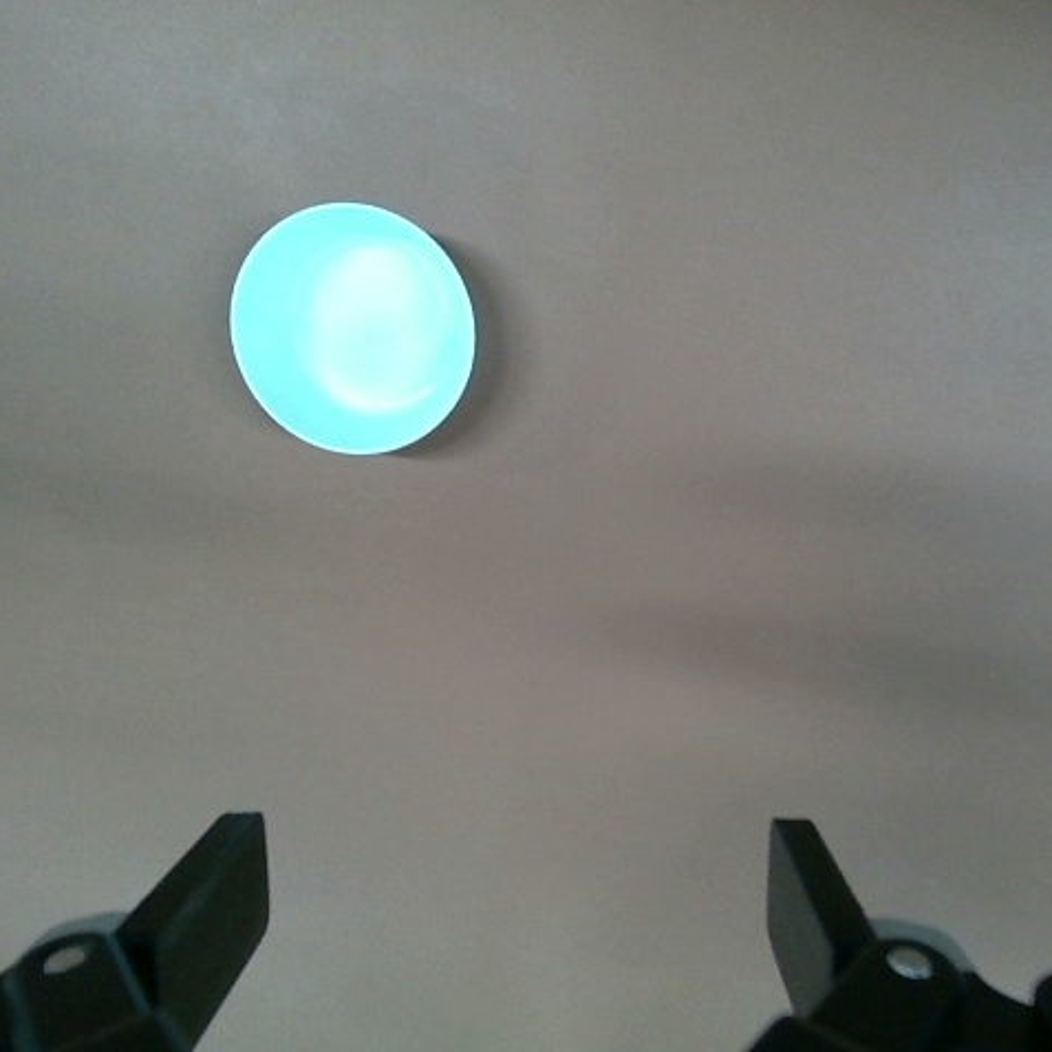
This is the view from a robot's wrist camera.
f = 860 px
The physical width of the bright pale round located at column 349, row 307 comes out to twelve centimetres.
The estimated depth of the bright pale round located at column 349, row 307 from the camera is forty-four centimetres.
